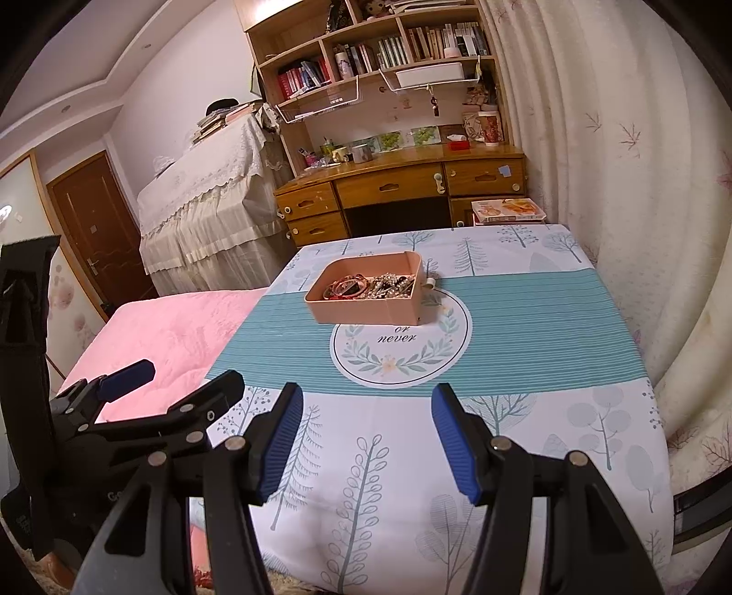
estimated depth of the spot at x=239, y=300 (millimetres) ... 874
line length the spot at x=164, y=300 to the spot at x=521, y=434 (millimetres) ... 1497
the spot at x=521, y=434 camera distance (millimetres) ... 229
range the spot at x=239, y=300 to the spot at x=278, y=120 (millimetres) ... 1039
the spot at x=574, y=240 depth (from camera) (millimetres) ... 440
measured depth of the spot at x=188, y=127 (millimetres) ... 1427
the spot at x=278, y=120 distance to camera (millimetres) ... 1176
